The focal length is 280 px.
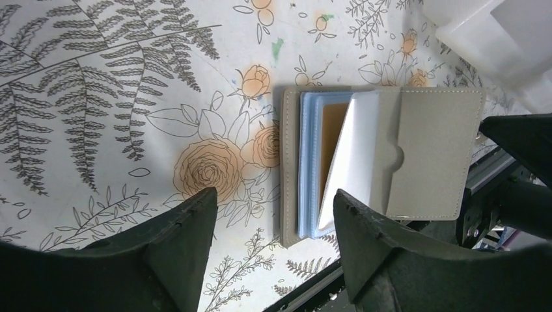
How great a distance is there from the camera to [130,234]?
0.274ft

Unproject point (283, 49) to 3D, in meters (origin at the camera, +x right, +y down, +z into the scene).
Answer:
(0.004, -0.064, 0.161)

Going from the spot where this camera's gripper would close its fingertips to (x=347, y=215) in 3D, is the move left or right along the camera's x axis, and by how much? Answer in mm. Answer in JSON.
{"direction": "right", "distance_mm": 32}

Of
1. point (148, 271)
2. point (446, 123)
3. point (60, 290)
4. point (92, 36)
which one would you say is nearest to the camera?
point (60, 290)

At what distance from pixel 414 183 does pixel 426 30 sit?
125 mm

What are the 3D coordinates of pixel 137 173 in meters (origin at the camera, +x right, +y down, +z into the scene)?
(-0.068, 0.007, 0.134)

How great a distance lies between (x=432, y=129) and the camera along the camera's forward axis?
0.20 meters

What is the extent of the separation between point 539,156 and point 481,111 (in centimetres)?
7.4

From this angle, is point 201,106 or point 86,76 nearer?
point 86,76

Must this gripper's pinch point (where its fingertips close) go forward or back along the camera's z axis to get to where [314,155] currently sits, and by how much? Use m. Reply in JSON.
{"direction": "forward", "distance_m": 0.020}

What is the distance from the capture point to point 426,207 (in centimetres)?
21.7

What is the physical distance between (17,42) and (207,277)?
0.469 feet

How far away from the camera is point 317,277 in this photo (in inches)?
8.77

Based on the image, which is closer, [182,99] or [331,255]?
[182,99]

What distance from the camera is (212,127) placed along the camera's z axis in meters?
0.15

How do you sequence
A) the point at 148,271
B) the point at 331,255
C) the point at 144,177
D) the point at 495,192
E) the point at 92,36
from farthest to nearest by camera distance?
the point at 495,192 → the point at 331,255 → the point at 144,177 → the point at 92,36 → the point at 148,271

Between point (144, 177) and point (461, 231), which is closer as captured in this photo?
point (144, 177)

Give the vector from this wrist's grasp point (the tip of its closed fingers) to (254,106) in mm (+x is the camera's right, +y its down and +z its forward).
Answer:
(-11, -48, 10)

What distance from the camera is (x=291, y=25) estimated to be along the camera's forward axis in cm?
16.1

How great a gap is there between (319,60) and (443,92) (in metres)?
0.09

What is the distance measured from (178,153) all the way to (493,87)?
0.34 metres

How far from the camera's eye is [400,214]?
22.2 cm

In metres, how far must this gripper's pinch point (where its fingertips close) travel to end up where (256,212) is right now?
0.03

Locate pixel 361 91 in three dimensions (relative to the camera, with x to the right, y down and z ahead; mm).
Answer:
(56, -44, 184)

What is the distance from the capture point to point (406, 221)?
0.28 m

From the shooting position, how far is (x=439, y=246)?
75 mm

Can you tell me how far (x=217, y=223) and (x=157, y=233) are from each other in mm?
81
